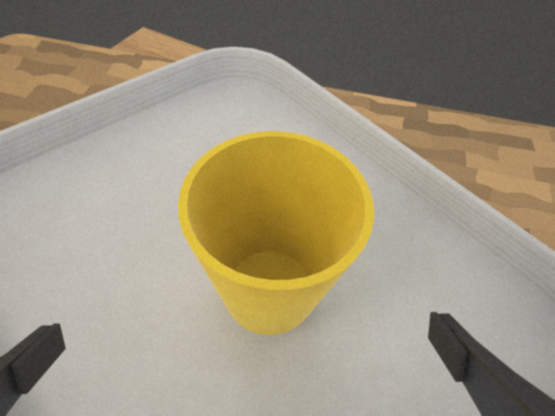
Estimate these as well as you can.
Looking at this photo, what's the depth of the cup?
a. 178 mm b. 89 mm c. 358 mm d. 44 mm
Answer: a.
Measure how far the tray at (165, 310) is from the gripper's fingertips.
a. 56 mm b. 101 mm
Answer: b.
The spot at (122, 141) or the spot at (242, 288) — which is the hand nearer to?
a. the spot at (122, 141) b. the spot at (242, 288)
Answer: b.
Given the gripper's current pointing direction, how far ahead of the fingertips is the spot at (24, 186)?
a. 86 mm b. 133 mm c. 207 mm
Answer: b.
